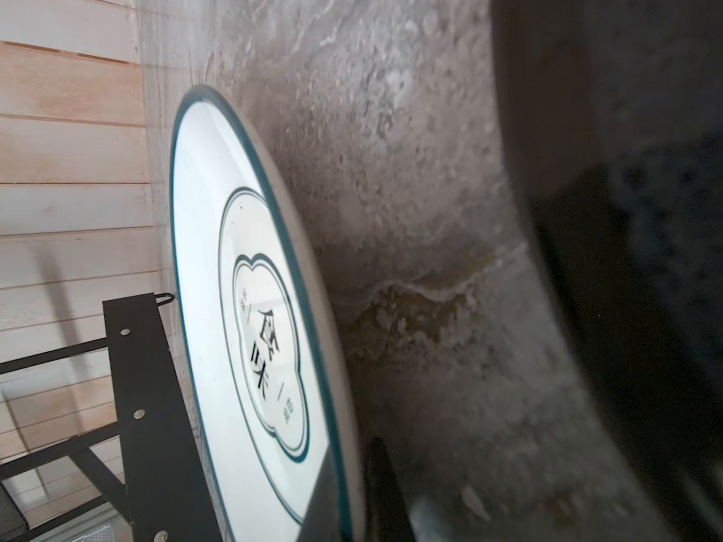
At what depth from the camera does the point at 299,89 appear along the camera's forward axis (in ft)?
0.354

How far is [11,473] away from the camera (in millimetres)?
242

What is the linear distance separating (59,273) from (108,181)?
148 millimetres

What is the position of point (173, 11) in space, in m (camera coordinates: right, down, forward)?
(-0.123, -0.159, 0.219)

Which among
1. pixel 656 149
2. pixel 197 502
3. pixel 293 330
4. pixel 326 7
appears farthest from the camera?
pixel 197 502

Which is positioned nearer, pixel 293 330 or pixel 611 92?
pixel 611 92

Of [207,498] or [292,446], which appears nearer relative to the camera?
[292,446]

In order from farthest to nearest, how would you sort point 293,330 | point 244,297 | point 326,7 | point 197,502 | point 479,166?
1. point 197,502
2. point 244,297
3. point 293,330
4. point 326,7
5. point 479,166

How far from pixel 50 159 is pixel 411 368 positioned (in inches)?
19.64

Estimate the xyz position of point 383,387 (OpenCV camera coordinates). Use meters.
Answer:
(0.006, 0.030, 0.098)

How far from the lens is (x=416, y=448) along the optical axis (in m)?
0.090

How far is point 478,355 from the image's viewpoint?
0.070 meters

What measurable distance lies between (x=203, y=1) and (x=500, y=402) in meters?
0.212

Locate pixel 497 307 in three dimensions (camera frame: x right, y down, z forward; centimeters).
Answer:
(2.5, 0.6, 6.5)

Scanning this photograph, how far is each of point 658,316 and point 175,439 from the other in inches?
12.81

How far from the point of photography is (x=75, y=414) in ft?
2.029

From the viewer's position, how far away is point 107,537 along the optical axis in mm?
697

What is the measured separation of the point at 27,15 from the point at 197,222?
33.2cm

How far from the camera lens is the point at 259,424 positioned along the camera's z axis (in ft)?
0.570

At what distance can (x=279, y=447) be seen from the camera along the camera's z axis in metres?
0.154

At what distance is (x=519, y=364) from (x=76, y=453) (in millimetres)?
336

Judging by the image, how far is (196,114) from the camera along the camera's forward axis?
13.8 cm

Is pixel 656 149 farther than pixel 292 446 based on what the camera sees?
No
